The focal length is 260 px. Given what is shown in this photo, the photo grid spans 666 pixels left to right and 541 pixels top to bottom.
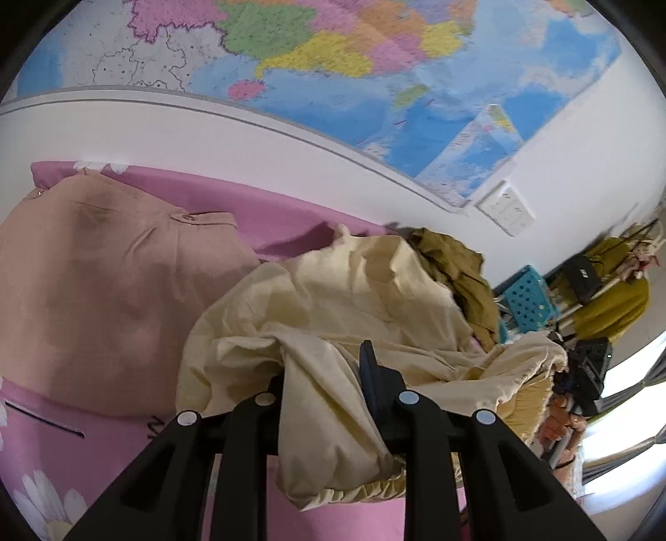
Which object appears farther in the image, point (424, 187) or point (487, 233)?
point (487, 233)

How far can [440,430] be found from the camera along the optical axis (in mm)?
60

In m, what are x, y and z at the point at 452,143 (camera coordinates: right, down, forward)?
(0.182, -0.211, 0.319)

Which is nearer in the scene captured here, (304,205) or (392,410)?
(392,410)

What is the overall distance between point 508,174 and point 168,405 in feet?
2.040

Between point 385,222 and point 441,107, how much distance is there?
23.8 centimetres

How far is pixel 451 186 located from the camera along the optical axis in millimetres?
400

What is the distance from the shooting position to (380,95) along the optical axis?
246 millimetres

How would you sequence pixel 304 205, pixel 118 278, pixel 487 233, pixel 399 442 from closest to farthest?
pixel 399 442 → pixel 118 278 → pixel 304 205 → pixel 487 233

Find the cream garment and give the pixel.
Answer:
(333, 299)

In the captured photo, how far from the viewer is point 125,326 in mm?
160

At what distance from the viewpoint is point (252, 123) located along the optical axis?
0.254 m

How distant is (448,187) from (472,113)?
15.0cm

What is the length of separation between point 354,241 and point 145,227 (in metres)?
0.283

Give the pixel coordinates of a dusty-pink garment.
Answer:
(104, 291)

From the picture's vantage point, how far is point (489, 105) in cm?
25.6

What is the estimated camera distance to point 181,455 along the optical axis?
0.158 ft

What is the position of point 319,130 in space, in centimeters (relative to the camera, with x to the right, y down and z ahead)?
(-1.8, -18.9, 28.1)

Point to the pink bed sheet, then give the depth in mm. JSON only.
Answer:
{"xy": [291, 215], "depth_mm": 368}

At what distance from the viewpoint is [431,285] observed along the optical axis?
14.89 inches
